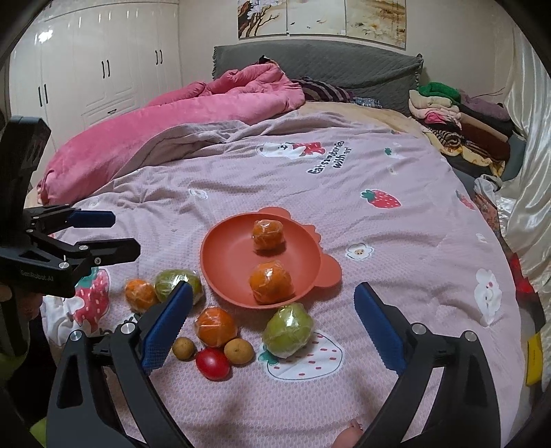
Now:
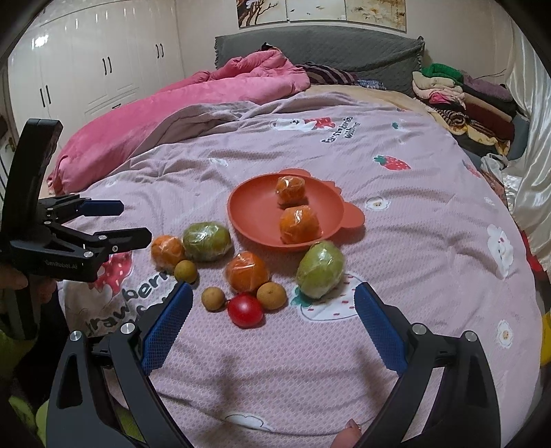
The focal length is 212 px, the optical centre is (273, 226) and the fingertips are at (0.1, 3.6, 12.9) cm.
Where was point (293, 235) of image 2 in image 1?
[262, 295]
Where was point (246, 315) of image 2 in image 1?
[213, 369]
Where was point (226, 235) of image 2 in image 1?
[197, 284]
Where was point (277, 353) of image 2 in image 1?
[241, 407]
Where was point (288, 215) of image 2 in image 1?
[258, 273]
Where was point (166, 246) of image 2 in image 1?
[138, 293]
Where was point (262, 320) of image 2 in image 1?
[229, 374]
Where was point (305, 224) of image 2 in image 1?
[275, 284]
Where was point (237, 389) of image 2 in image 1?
[203, 435]
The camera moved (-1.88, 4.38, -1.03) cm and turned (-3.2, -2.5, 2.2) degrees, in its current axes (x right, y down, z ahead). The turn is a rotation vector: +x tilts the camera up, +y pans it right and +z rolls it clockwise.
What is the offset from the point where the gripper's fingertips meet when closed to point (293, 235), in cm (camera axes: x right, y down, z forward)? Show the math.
In image 1: (262, 295)
Lens distortion: small
Corrected for the turn = (262, 295) rotated by (3.2, 2.5, -2.2) degrees = (274, 282)
Disparity in y = 282 - 235 = 47 px
Pixels from centre = 282 - 226 = 56 px
Depth = (focal length · move down - pixels from centre · move ahead) / disparity = (212 · 4.38 - 56 · (-1.03)) / 47 = (928.56 - (-57.68)) / 47 = 986.24 / 47 = 21.0 cm
Right of the camera = (x - centre x) · depth / focal length = (293 - 273) · 21.0 / 212 = 2.0 cm
Down from the camera = (y - centre y) · depth / focal length = (235 - 226) · 21.0 / 212 = 0.9 cm
From the fingertips = (right, down, depth) - fingertips = (2.0, 0.9, 21.0) - (0.1, 3.6, 12.9) = (1.9, -2.7, 8.1) cm
Between the fingers? no
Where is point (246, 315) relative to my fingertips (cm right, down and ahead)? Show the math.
In image 1: (213, 369)
Lens distortion: too large to triangulate
Depth ≈ 16.6 cm
Right of the camera ≈ -2.3 cm
Down from the camera ≈ 7.4 cm
From the fingertips = (right, down, depth) - fingertips = (-2.3, 7.4, 16.6) - (0.1, 3.6, 12.9) = (-2.4, 3.8, 3.7) cm
Between the fingers? no
